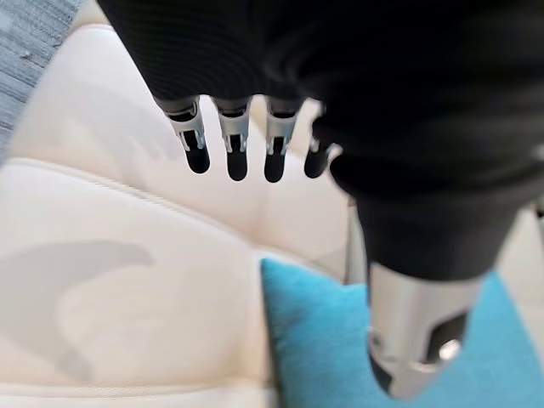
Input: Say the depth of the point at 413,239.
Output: 6.5 centimeters
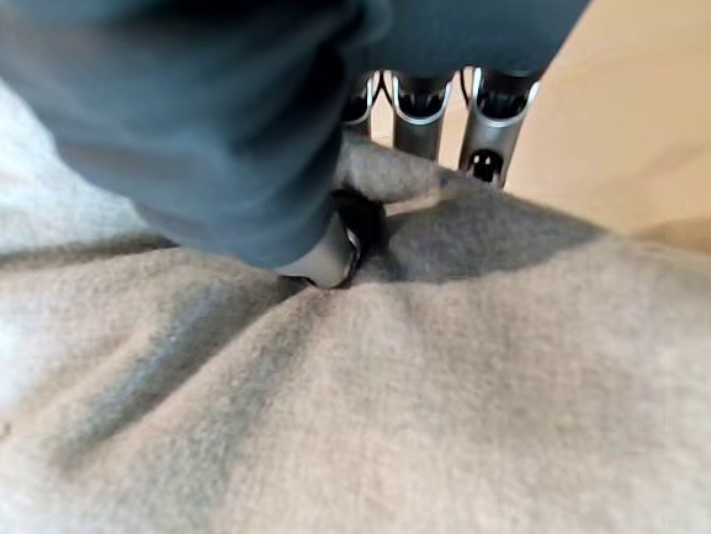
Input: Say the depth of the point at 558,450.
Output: 7.9 centimeters
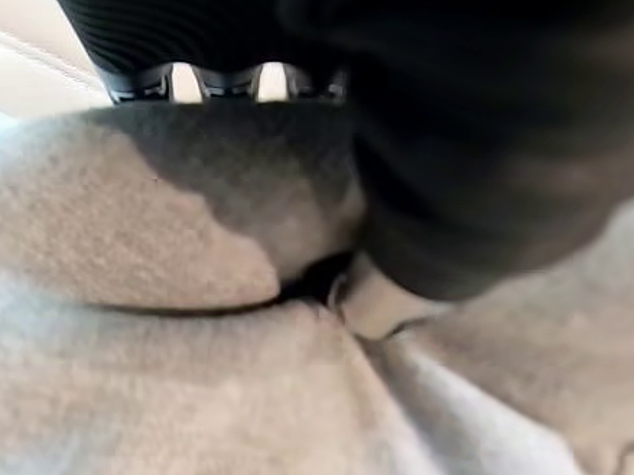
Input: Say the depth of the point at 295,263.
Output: 9.4 centimeters
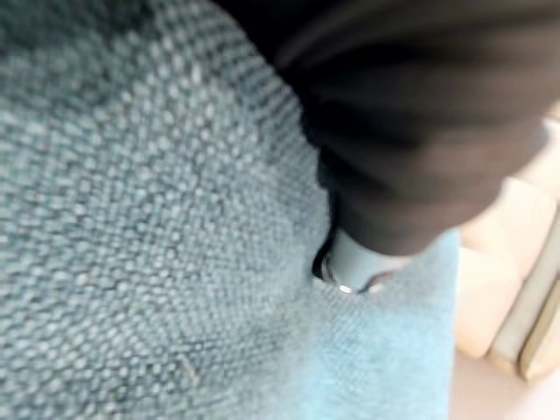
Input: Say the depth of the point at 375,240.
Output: 7.5 centimeters
